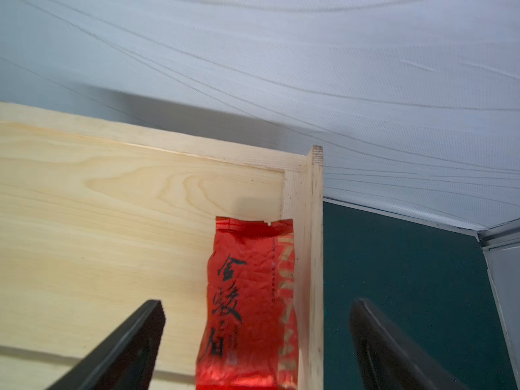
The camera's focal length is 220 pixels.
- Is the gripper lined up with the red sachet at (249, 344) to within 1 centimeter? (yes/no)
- No
